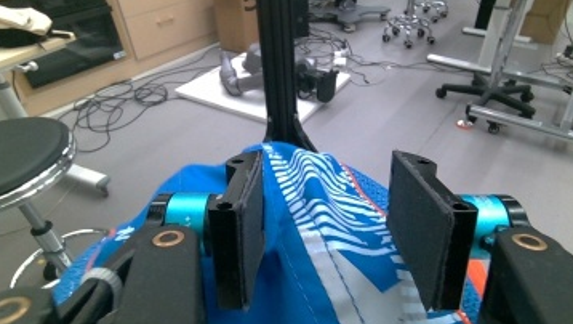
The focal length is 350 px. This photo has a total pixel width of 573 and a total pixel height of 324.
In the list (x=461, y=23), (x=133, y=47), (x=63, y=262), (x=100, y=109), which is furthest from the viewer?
(x=461, y=23)

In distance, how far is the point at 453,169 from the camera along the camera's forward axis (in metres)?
1.474

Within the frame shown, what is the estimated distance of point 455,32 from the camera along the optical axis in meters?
2.816

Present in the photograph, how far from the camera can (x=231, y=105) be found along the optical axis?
1966 mm

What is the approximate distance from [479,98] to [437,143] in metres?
0.423

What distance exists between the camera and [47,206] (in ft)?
4.728

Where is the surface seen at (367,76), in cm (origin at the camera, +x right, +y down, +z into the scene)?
(52.5, -55.3, 223.9)

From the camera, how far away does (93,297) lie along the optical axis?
60 millimetres

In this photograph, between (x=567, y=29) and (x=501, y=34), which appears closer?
(x=501, y=34)

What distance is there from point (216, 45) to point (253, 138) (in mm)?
1424

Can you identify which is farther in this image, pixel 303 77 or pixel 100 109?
pixel 100 109

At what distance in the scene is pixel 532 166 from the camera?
1.464 m

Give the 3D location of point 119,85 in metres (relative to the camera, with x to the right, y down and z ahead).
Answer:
(-1.102, -0.502, 2.319)

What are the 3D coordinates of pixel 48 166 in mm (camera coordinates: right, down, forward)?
(-491, 8, 725)

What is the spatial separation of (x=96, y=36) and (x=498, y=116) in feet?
7.610

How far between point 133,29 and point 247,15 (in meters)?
0.766

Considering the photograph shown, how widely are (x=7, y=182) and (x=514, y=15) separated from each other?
7.368 feet

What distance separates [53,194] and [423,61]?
2296 mm

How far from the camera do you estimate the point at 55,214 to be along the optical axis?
1.398 m

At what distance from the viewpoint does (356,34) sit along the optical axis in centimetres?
288.5

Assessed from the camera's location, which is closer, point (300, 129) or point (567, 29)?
point (300, 129)

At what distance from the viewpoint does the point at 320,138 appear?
67.37 inches

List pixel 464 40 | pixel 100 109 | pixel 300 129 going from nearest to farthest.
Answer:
pixel 300 129 → pixel 100 109 → pixel 464 40
